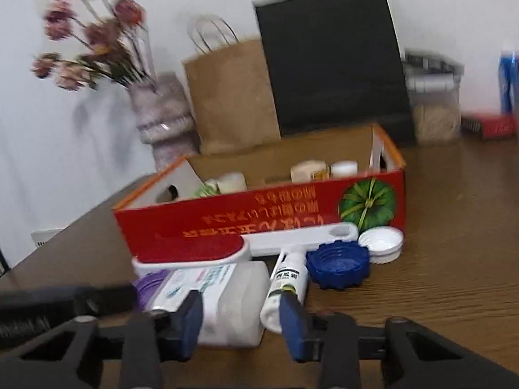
Input: If the white cap near (381, 243) is pushed straight away from the flower vase, which way does the white cap near (381, 243) slide in the image, left or right?
Output: Right.
Input: Which sideways nudge to the flower vase is the risky one with the blue ridged lid nearby, left or right from the camera's view?
Output: Right.
Input: Which should a helper touch first if told to work through the objects from right to left in this photo, the white cap near (381, 243) or the white tissue pack?
Output: The white cap.
Input: Spin the picture half a turn in its own plane. Which side of the blue ridged lid is the white tissue pack on then, left or right?
Output: Right.
